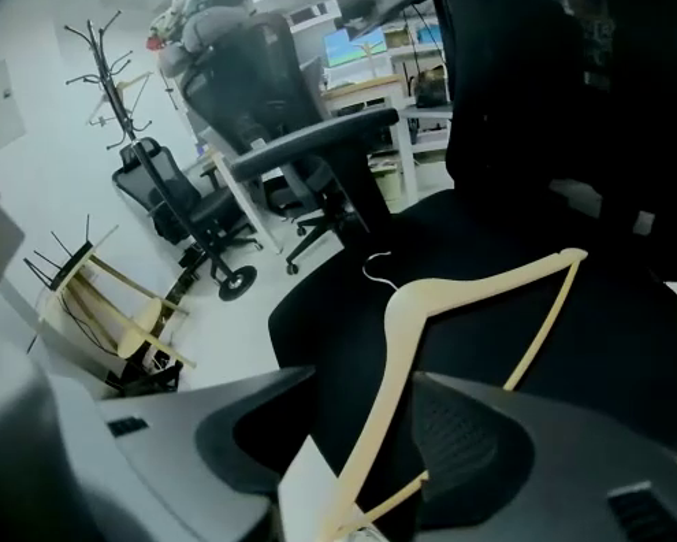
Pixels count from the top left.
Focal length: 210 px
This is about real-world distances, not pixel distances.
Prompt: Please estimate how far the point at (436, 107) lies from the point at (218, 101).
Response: ~31.5in

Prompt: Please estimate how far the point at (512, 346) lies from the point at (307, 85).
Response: ~33.0in

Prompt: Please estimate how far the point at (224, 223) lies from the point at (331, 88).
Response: ~58.8in

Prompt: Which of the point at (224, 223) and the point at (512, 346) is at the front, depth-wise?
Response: the point at (512, 346)

